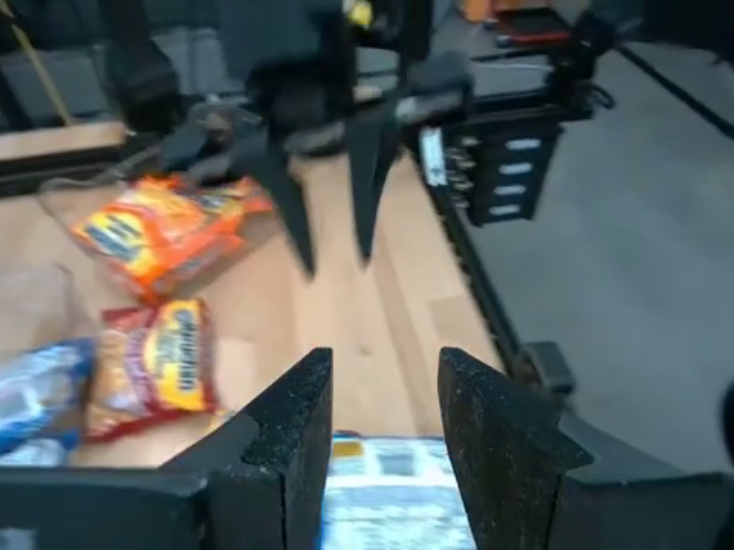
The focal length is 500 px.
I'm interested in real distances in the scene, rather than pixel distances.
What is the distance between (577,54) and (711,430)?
1.105 metres

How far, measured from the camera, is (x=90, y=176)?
2.294ft

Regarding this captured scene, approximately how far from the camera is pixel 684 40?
8.983 ft

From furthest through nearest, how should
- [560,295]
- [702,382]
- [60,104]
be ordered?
[60,104] > [560,295] > [702,382]

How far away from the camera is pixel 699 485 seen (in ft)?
0.131

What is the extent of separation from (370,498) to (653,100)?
2717mm

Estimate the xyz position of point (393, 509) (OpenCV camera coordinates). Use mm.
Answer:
(18, 165, 348)

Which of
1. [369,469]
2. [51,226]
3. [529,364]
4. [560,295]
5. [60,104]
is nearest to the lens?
[369,469]

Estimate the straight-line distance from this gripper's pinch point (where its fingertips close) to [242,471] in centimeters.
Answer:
5.8

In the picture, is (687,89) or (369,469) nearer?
(369,469)

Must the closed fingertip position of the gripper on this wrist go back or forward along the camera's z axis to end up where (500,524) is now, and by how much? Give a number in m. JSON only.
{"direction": "back", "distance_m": 0.035}

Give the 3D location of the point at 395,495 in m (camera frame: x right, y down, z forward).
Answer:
(0.020, 0.158, 0.354)

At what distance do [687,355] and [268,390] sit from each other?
1686 mm

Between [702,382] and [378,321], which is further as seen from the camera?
[702,382]

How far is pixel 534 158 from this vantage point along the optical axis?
79.9 cm

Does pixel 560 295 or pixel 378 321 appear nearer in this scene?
pixel 378 321

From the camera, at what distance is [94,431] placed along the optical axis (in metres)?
0.420

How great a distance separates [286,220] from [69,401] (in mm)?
284

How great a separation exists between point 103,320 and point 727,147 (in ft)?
8.312

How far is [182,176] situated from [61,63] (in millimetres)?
3221

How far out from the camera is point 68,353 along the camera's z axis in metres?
0.456

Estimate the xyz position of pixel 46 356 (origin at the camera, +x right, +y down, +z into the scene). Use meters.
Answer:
(-0.310, 0.079, 0.457)

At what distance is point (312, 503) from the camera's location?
0.077 meters

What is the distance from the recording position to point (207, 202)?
1.809ft

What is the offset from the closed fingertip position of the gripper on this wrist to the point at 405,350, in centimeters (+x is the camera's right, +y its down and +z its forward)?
(3.5, 5.6, 39.0)

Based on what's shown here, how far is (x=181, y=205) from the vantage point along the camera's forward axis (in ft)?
1.771

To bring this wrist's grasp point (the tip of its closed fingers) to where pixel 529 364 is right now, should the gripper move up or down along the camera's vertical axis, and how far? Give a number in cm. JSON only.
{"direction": "down", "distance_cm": 5.7}
